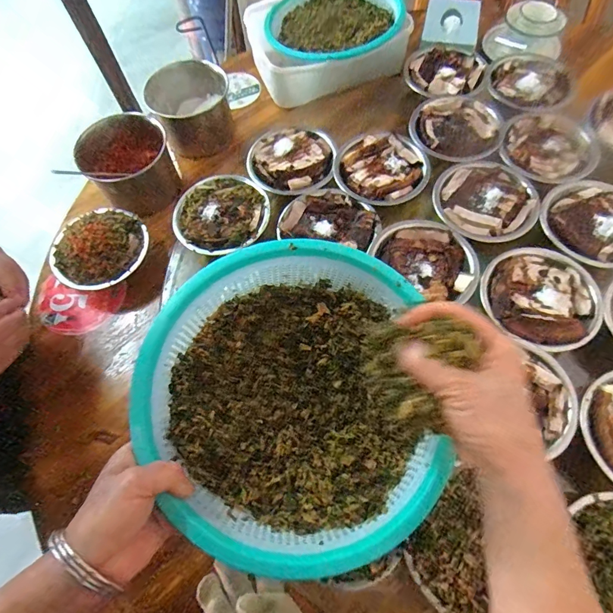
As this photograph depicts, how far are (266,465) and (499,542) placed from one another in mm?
198

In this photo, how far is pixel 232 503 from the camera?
0.352 meters

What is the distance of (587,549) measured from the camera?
41.6cm

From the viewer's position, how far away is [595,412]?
0.485m

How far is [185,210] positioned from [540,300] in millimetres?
551

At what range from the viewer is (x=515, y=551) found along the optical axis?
245 mm

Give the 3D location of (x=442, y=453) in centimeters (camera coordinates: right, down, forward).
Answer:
(11.5, 12.5, 33.6)

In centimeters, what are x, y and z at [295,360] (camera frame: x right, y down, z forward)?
(-1.1, 5.6, 41.4)

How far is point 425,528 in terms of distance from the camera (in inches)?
17.04

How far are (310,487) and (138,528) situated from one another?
0.475ft

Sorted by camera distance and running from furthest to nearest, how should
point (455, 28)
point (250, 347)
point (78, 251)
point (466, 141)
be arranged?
point (455, 28)
point (466, 141)
point (78, 251)
point (250, 347)

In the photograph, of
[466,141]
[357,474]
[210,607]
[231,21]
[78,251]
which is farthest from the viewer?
[231,21]

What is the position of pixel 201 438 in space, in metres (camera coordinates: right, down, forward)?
(-0.093, 0.117, 0.351)

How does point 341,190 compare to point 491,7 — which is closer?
point 341,190

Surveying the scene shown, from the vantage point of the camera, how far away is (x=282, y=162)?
66.4 cm

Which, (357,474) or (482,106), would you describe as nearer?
(357,474)

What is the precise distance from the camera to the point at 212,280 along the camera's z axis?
36.7cm

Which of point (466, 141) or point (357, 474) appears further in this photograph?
point (466, 141)

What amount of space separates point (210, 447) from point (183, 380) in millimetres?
65

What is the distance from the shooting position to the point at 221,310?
0.401 metres

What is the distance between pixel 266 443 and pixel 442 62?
79.6 centimetres

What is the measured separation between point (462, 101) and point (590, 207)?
28.8cm

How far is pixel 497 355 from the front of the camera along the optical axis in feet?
0.858
